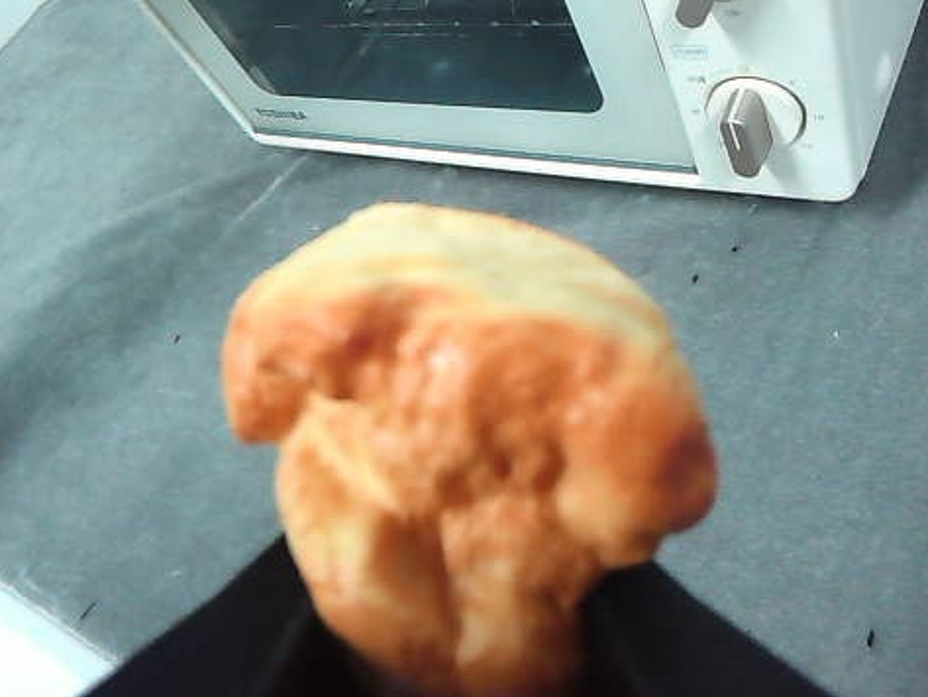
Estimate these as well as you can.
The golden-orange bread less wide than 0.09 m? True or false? True.
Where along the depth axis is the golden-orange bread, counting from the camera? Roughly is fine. 0.08 m.
